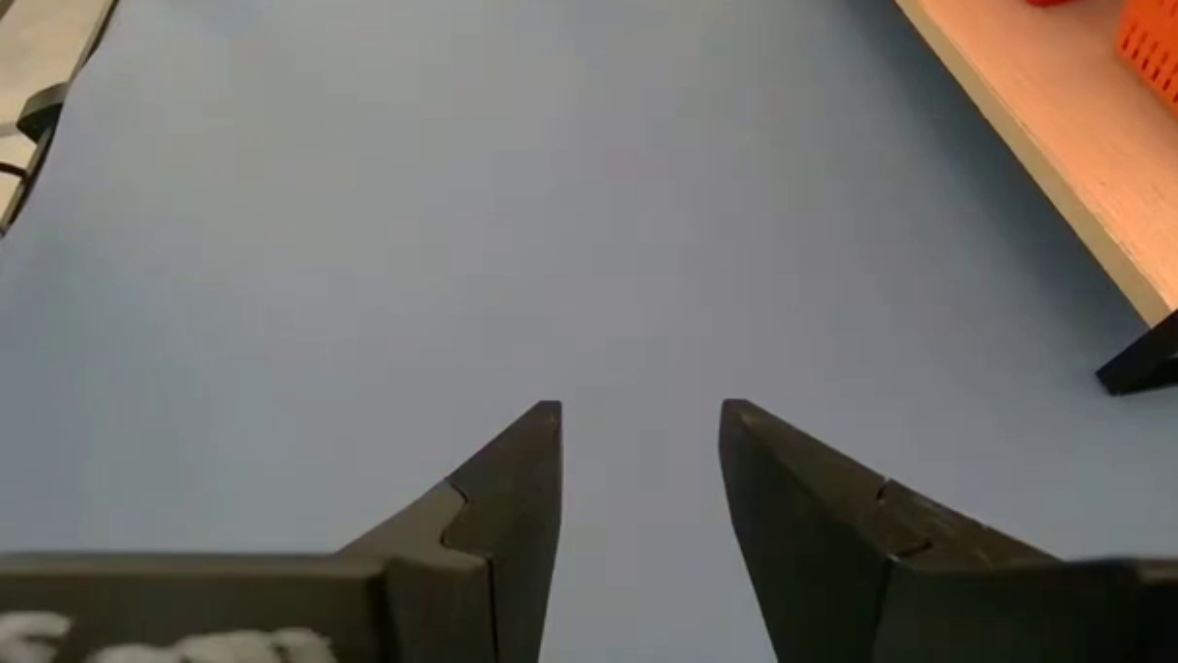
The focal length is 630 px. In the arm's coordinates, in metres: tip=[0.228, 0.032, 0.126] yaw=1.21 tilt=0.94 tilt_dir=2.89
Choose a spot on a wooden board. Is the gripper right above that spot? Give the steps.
Wooden board: at (1105, 148)
Going straight down, the gripper lands at: (665, 578)
Offset right in the image ≈ 0.190 m
Offset up in the image ≈ 0.151 m
Image right, in the arm's axes = (cos(yaw), sin(yaw)) = (cos(1.21), sin(1.21)) = (0.353, 0.936)
Image up, in the arm's axes = (-sin(yaw), cos(yaw)) = (-0.936, 0.353)
Move = offset right * image right + offset up * image up = 0.190 * (0.353, 0.936) + 0.151 * (-0.936, 0.353) = (-0.074, 0.231) m
New position = tip + move = (0.228, 0.032) + (-0.074, 0.231) = (0.154, 0.263) m
Distance to move = sqrt((-0.074)^2 + 0.231^2) = 0.243 m
Lined up (within 0.02 m)? 0.243 >= 0.02, so no
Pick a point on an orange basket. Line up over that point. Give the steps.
Orange basket: at (1155, 41)
Going straight down, the gripper lands at: (665, 578)
Offset right in the image ≈ 0.212 m
Offset up in the image ≈ 0.186 m
Image right, in the arm's axes = (cos(yaw), sin(yaw)) = (cos(1.21), sin(1.21)) = (0.353, 0.936)
Image up, in the arm's axes = (-sin(yaw), cos(yaw)) = (-0.936, 0.353)
Move = offset right * image right + offset up * image up = 0.212 * (0.353, 0.936) + 0.186 * (-0.936, 0.353) = (-0.099, 0.264) m
New position = tip + move = (0.228, 0.032) + (-0.099, 0.264) = (0.129, 0.296) m
Distance to move = sqrt((-0.099)^2 + 0.264^2) = 0.282 m
Already lined up (within 0.02 m)? 0.282 >= 0.02, so no
